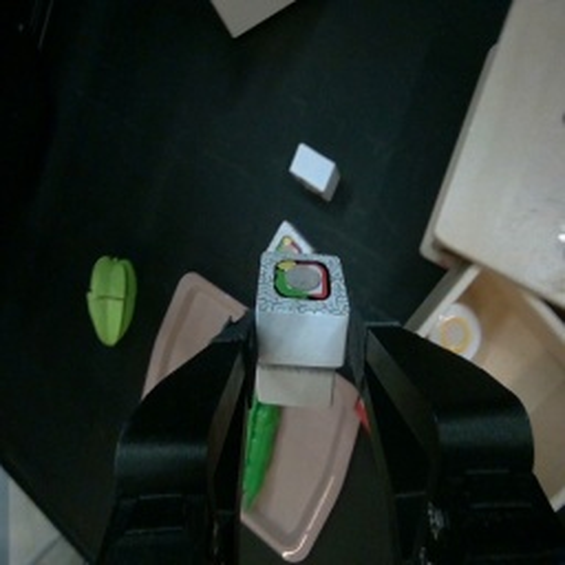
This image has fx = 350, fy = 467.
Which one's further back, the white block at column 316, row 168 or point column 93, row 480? Point column 93, row 480.
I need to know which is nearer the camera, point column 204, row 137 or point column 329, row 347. Point column 329, row 347.
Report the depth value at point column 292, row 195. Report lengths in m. 0.361 m.
